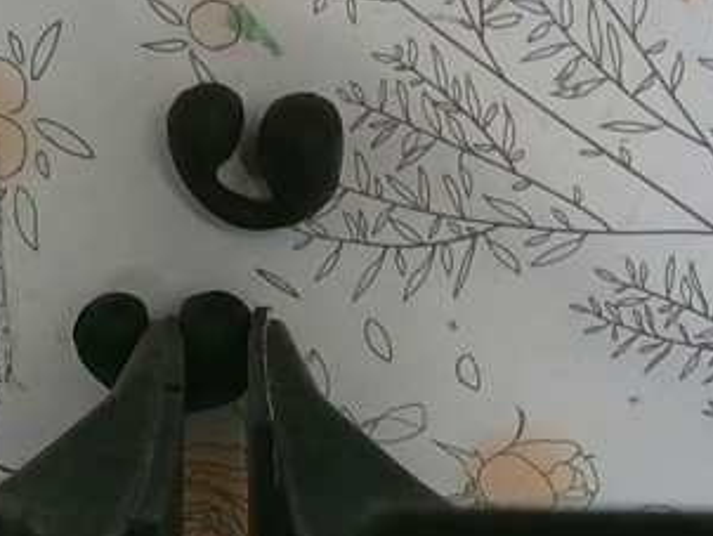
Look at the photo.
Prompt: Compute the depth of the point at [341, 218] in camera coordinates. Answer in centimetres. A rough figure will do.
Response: 15 cm or so.

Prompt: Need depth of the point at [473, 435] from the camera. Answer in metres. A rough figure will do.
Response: About 0.16 m from the camera.

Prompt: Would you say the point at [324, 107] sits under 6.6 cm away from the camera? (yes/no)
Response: No

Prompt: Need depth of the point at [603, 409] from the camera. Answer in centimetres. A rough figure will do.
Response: About 16 cm from the camera.

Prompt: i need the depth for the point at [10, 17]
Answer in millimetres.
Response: 142 mm or so.

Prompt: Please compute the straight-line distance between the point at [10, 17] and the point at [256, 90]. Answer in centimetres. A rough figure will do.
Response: Close to 4 cm.

